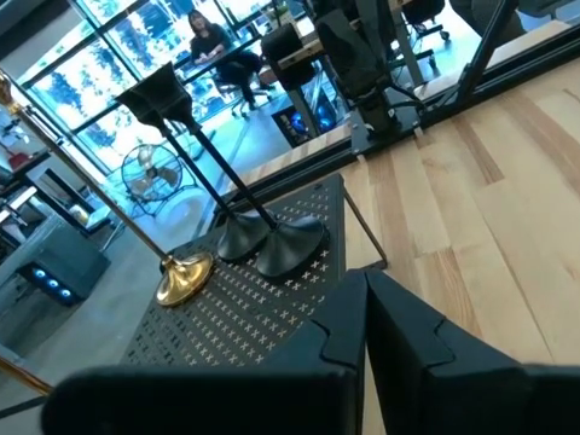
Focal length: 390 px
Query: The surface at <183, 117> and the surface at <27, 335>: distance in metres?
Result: Approx. 4.024 metres.
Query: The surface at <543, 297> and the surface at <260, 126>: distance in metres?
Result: Approx. 3.777 metres.
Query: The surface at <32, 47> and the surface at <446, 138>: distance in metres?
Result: Approx. 5.061 metres.
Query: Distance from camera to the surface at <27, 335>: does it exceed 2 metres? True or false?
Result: True.
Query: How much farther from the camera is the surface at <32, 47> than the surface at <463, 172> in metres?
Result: Approx. 3.859 metres.
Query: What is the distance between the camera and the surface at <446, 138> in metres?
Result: Approx. 0.620 metres.
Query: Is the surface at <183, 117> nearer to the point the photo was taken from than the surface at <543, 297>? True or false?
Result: True.
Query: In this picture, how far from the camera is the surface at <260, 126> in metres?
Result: Approx. 3.938 metres.
